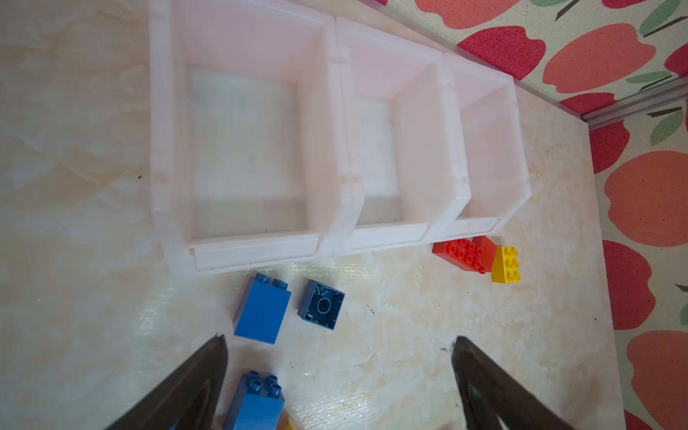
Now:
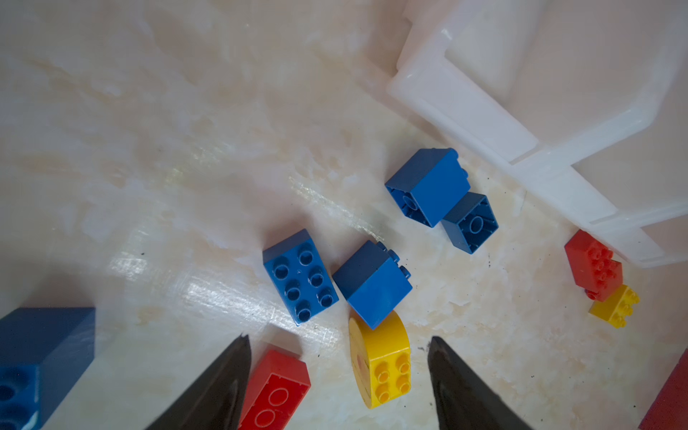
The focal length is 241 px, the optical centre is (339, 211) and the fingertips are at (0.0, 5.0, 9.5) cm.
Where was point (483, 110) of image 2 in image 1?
[254, 248]
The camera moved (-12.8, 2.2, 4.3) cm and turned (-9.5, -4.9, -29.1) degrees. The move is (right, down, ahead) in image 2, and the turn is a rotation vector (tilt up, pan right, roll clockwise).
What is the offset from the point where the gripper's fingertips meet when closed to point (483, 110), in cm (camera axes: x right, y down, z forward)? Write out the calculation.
Same point in image 1: (254, 248)
Lens distortion: small
Without the rotation = (254, 248) rotated by (9.5, 4.9, 29.1) degrees = (278, 169)
Disparity in x = 278 − 483 = -205 px
Pixels from centre = 278 − 339 = -61 px
Depth = (focal length × move right − pixels from centre × move ahead) ÷ disparity = (241 × (-12.8) − (-61) × 4.3) ÷ (-205) = (-3084.8 − (-262.3)) ÷ (-205) = -2822.5 ÷ (-205) = 13.8 cm
Right of the camera ≈ 8.3 cm
Down from the camera ≈ -5.4 cm
From the fingertips = (right, down, depth) − fingertips = (8.3, -5.4, 13.8) − (0.0, 5.0, 9.5) = (8.3, -10.4, 4.3) cm
If I closed now, would that point be between the fingertips? no
